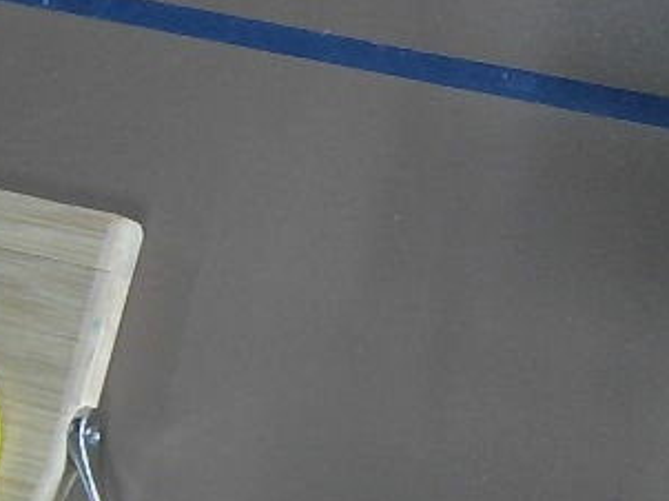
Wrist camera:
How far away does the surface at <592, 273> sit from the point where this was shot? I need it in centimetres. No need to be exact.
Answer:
32
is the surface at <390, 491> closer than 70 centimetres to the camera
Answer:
yes
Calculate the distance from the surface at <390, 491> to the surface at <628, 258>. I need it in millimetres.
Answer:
105
